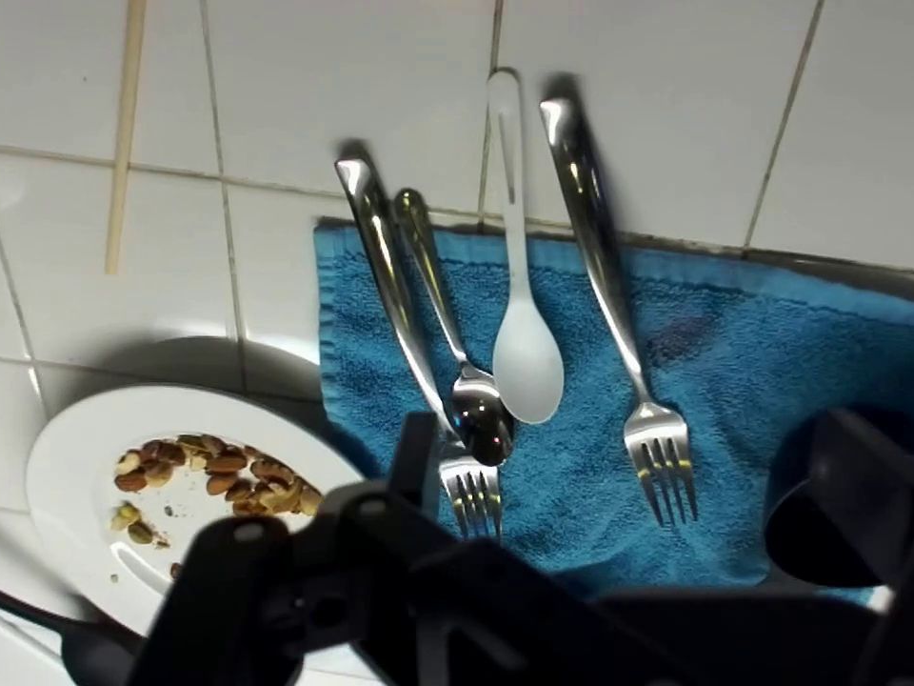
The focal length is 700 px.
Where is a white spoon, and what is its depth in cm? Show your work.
Position in the image: (527, 363)
Opposite edges: (487, 84), (535, 423)
Size in the image = √((535 − 487)² + (423 − 84)²) = 342 px
Actual size ≈ 14.9 cm
Depth = focal length × actual size / size in the image = 700 × 14.9 / 342 = 30.5 cm
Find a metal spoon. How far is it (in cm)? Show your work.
Position in the image: (481, 415)
Opposite edges: (394, 203), (500, 462)
Size in the image = √((500 − 394)² + (462 − 203)²) = 280 px
Actual size ≈ 12.6 cm
Depth = focal length × actual size / size in the image = 700 × 12.6 / 280 = 31.5 cm
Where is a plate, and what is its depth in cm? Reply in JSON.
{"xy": [117, 570], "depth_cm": 40.9}
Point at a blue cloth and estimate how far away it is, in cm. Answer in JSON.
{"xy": [773, 344], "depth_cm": 30.3}
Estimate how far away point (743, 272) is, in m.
0.288
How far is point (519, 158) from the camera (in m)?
0.276
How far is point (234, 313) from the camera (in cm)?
32.7
